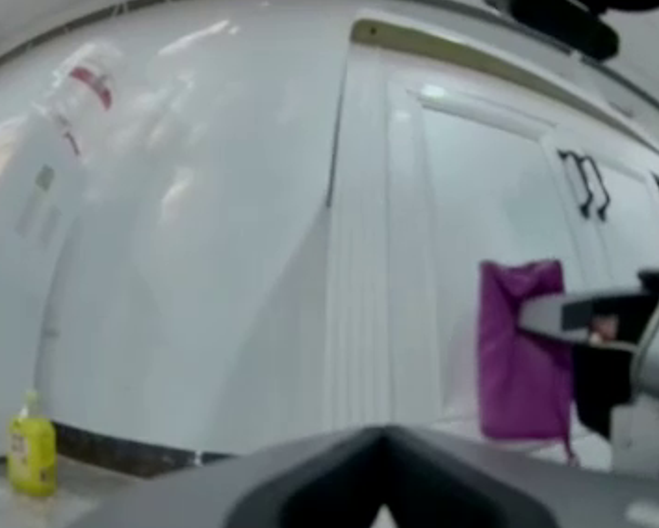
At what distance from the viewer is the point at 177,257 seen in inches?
29.86

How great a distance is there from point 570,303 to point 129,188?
1.139 metres

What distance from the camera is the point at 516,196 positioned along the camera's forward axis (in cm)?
27.7

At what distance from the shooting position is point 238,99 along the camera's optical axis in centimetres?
103.9

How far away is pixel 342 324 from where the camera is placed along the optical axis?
0.207m

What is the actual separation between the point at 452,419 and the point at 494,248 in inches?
6.66

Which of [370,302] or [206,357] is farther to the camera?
[206,357]

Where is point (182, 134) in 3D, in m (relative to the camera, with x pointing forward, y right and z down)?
(0.958, -0.544, -0.472)

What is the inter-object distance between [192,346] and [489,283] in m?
0.686

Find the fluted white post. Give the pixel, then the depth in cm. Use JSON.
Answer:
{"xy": [361, 261], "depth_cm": 22.8}

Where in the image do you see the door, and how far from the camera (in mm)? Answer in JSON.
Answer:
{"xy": [459, 233], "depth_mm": 250}

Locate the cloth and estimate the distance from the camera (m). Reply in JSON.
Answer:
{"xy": [524, 352], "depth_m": 0.165}

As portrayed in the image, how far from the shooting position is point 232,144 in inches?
36.73

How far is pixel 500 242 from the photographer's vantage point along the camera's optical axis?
0.250m

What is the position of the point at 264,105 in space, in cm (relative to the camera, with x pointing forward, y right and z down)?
(102.4, -26.4, -61.2)

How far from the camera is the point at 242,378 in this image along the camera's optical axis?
63.0 cm

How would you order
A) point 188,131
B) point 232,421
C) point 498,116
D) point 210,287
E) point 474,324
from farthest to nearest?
point 188,131 > point 210,287 > point 232,421 > point 498,116 > point 474,324

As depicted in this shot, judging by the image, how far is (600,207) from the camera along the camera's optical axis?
268mm

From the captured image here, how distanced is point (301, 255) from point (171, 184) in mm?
507
